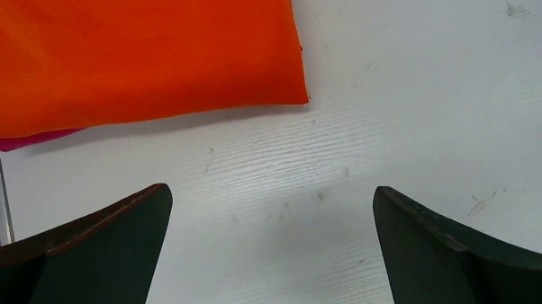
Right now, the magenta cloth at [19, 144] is 9.9 inches from the gripper tips.
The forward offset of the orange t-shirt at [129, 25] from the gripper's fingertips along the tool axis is 5.6 inches.
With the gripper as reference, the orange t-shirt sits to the left.
